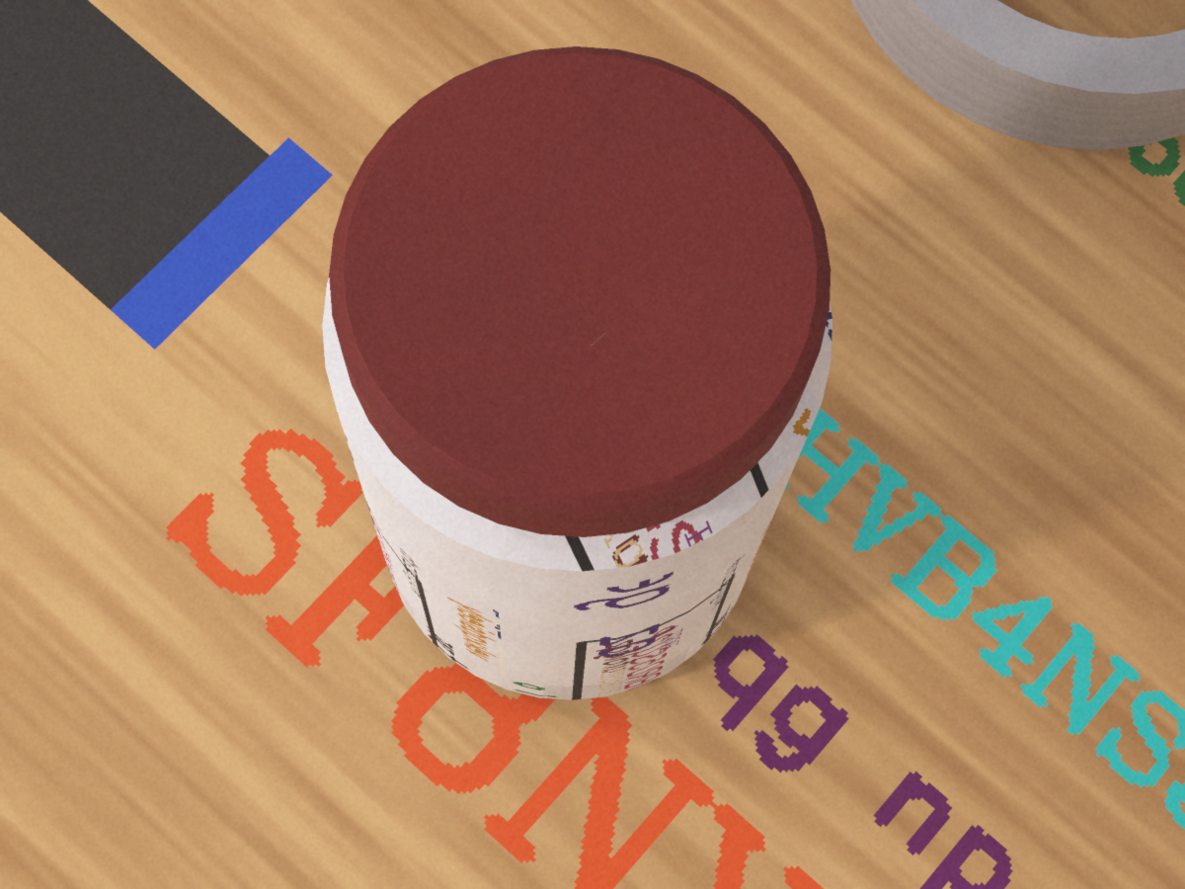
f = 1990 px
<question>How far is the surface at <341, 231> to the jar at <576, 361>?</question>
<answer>roughly 34 millimeters</answer>
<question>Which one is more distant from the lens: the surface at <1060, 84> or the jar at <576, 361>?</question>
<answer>the surface at <1060, 84></answer>
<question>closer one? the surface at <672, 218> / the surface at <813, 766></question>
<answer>the surface at <672, 218></answer>
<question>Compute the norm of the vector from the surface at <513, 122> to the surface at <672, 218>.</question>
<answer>roughly 24 millimeters</answer>
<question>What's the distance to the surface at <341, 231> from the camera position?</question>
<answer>roughly 249 millimeters</answer>
